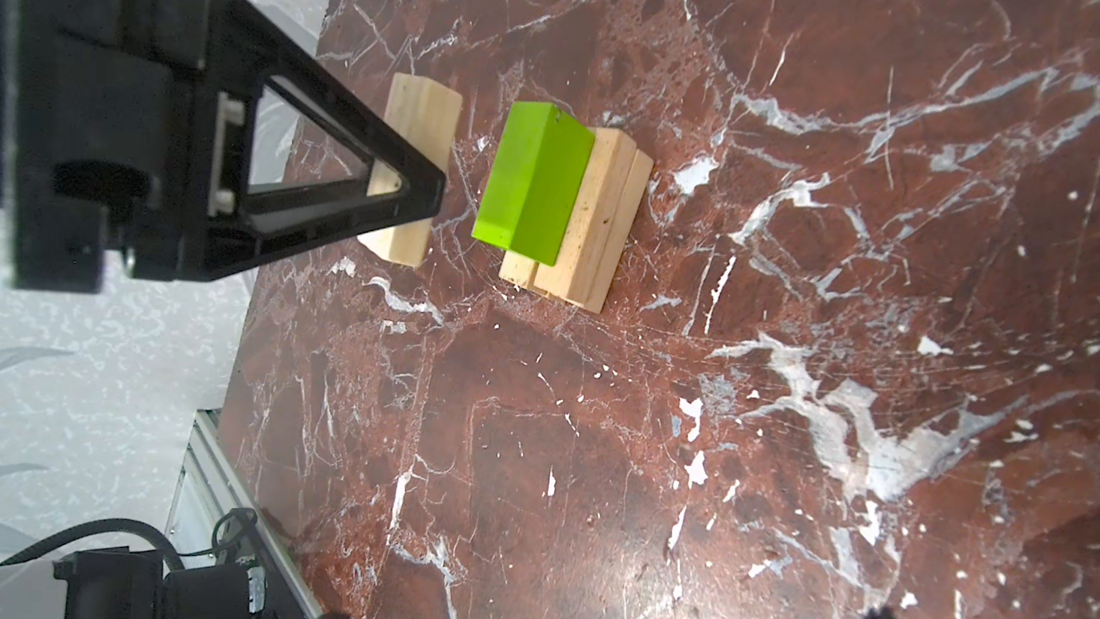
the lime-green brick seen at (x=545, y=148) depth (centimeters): 21.6
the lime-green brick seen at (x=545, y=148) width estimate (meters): 0.038
